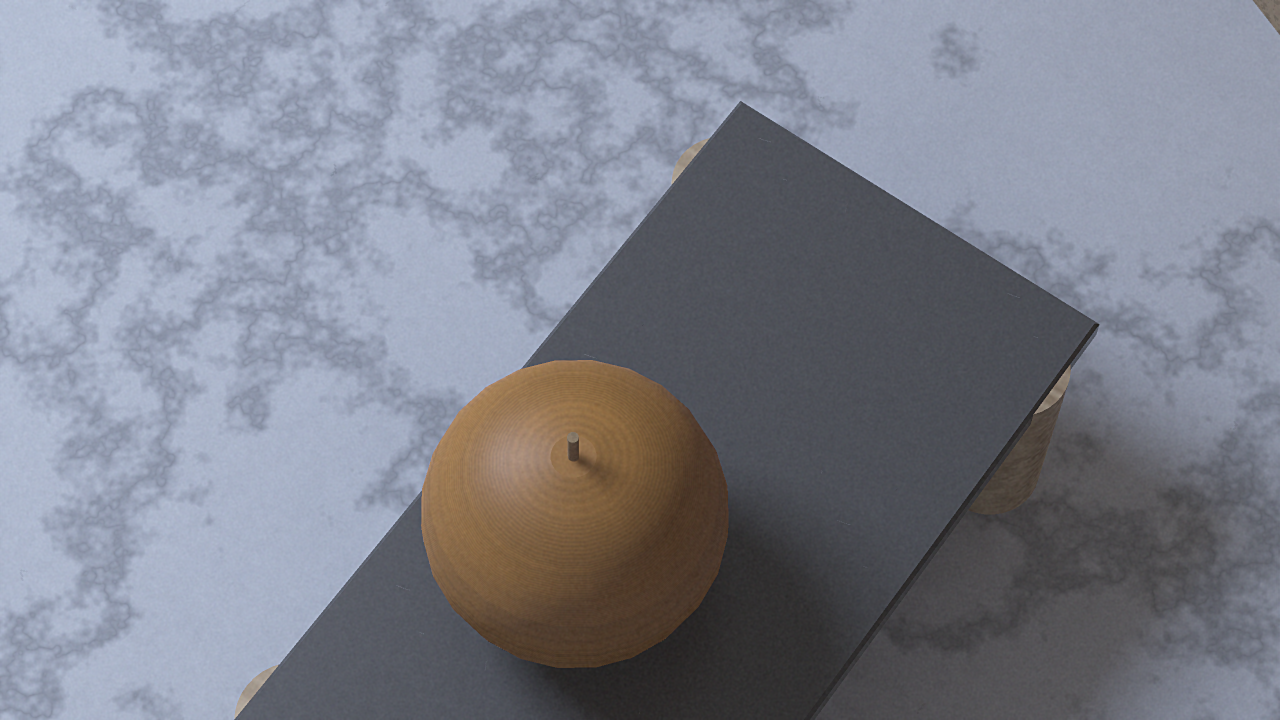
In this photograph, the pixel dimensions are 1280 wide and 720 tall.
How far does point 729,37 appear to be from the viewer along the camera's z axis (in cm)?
86.7

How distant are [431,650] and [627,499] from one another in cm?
7.8

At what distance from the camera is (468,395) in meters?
0.819

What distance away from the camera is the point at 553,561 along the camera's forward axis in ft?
2.194

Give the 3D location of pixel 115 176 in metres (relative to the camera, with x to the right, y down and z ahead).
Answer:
(-0.144, -0.050, 0.846)

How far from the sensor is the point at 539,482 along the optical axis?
0.671m

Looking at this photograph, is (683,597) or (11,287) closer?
(683,597)

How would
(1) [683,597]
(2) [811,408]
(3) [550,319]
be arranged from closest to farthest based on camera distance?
(1) [683,597], (2) [811,408], (3) [550,319]

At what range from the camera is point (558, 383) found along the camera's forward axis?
685 millimetres

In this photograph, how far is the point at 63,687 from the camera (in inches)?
30.81

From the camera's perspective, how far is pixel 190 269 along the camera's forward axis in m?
0.834

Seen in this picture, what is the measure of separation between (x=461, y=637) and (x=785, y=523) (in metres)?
0.082

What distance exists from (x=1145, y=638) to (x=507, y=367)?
0.595ft

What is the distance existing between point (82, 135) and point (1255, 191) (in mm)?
323

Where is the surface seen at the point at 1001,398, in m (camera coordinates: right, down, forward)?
(0.088, 0.009, 0.750)

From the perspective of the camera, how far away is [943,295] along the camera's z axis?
76.2 centimetres

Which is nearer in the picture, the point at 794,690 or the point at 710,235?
the point at 794,690

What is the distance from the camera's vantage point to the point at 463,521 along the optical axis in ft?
2.220

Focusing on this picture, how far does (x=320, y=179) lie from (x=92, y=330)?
0.245 ft

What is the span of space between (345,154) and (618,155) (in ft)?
0.246

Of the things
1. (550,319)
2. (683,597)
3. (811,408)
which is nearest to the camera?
(683,597)

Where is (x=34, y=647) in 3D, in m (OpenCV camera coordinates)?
(-0.154, 0.073, 0.787)
